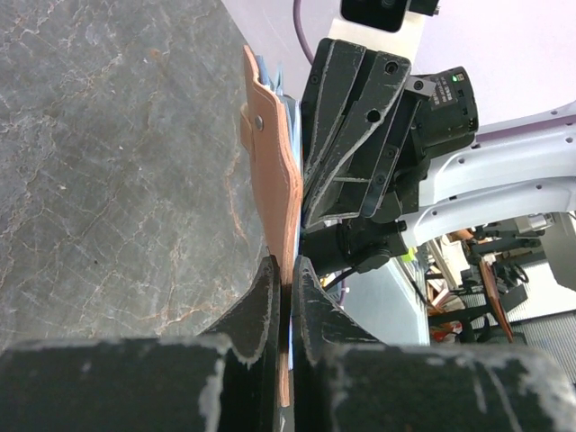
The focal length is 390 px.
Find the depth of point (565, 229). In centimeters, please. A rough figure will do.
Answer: Point (565, 229) sits about 94 cm away.
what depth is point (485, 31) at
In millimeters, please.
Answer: 605 mm or so.
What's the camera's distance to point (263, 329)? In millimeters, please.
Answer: Close to 80 mm.
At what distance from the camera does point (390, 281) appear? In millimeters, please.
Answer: I'd estimate 852 mm.
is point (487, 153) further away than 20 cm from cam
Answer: yes
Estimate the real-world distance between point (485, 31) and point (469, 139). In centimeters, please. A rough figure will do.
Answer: About 39 cm apart.
